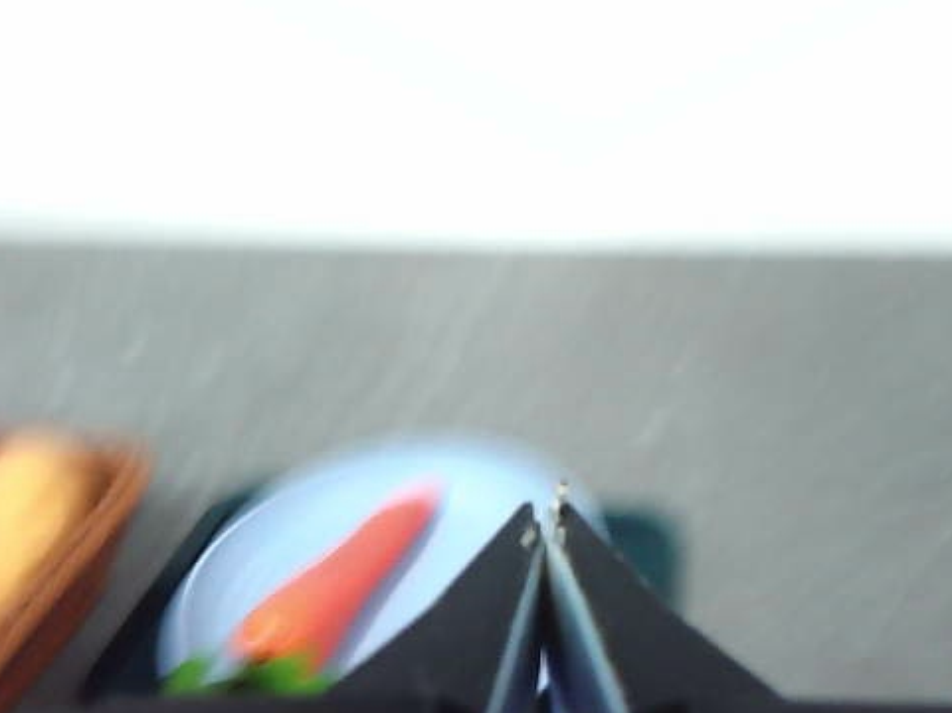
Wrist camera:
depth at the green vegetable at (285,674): 35.2 centimeters
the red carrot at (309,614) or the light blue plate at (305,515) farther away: the light blue plate
